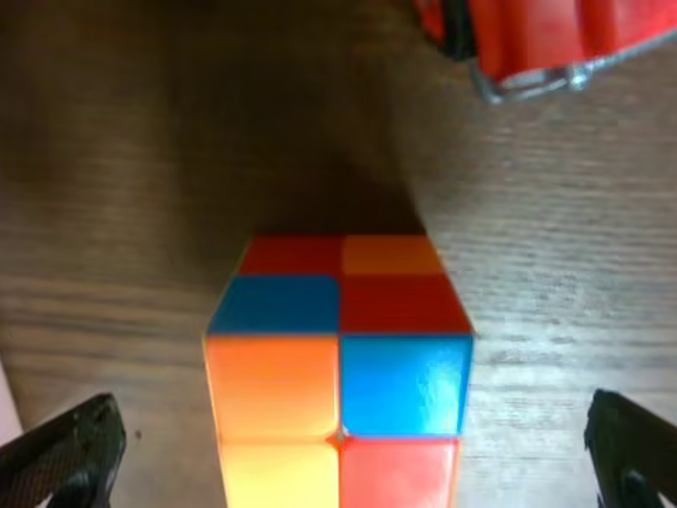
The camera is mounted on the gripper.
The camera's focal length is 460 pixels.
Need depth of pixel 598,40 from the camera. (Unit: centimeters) approx. 7.1 centimeters
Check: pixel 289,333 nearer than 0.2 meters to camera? yes
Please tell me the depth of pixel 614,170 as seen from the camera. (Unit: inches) approx. 4.7 inches
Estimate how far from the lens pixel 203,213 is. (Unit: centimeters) approx. 12.6 centimeters
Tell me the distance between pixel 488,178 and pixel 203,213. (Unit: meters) approx. 0.078 meters
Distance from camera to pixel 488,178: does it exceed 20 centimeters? no
